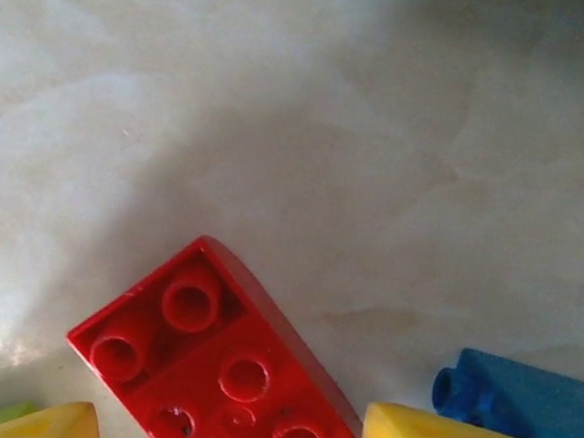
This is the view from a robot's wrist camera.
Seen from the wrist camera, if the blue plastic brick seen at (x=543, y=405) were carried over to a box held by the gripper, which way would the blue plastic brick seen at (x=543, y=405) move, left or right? left
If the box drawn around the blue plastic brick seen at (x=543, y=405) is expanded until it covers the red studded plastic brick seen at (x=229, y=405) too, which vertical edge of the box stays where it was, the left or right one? right
